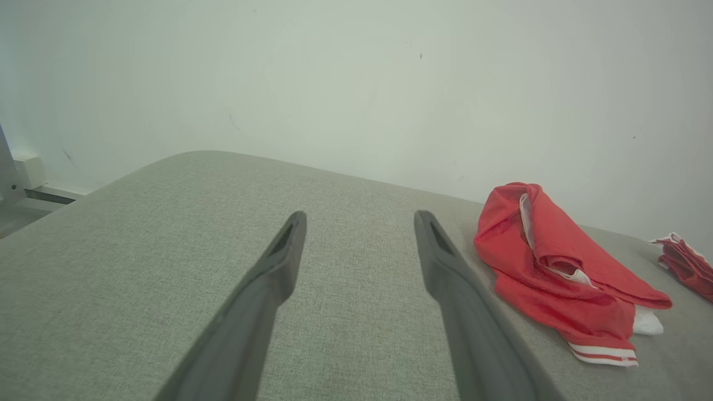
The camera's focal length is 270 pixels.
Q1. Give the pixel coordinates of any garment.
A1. (551, 267)

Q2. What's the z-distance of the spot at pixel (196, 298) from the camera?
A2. 219 millimeters.

